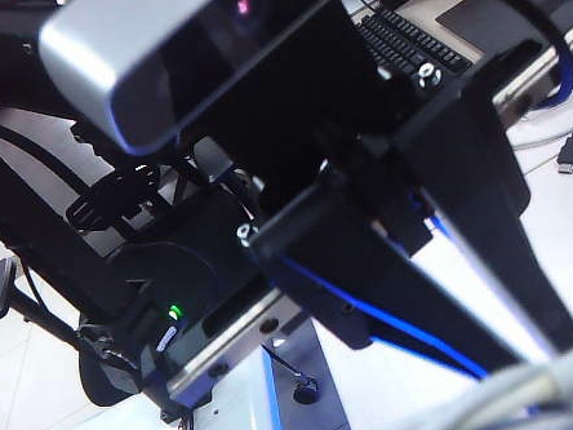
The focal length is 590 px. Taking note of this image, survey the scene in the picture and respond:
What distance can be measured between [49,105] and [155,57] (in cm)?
22.7

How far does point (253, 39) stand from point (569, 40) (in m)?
0.102

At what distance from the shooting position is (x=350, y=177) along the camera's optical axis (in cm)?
15.8

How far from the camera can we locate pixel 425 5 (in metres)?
1.023

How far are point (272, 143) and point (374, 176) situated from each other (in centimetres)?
3.1

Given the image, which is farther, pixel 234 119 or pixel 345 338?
pixel 345 338

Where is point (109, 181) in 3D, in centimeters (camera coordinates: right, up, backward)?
(-46.1, 8.8, -157.2)

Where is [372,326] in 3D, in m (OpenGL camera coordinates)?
(0.025, -0.032, -0.170)

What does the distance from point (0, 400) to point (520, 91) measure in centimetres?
245.6

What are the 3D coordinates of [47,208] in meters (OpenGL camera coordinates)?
(-0.196, 0.005, -0.500)

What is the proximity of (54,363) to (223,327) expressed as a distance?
2.273 meters

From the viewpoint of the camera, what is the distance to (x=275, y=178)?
17.1cm

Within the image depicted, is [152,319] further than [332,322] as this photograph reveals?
Yes

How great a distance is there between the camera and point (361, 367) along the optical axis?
0.526 metres

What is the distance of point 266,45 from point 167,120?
2.6 centimetres

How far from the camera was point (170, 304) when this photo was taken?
574 mm

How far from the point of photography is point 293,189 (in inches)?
6.84

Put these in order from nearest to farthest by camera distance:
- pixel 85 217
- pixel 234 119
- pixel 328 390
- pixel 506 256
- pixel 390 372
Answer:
pixel 506 256 → pixel 234 119 → pixel 390 372 → pixel 328 390 → pixel 85 217

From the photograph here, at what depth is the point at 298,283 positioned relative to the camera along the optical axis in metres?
0.157

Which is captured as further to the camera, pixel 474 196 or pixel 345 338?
pixel 345 338

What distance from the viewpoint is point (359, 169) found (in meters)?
0.157

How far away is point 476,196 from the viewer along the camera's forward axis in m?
0.142

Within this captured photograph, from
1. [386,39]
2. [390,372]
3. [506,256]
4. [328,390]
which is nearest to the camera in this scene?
[506,256]
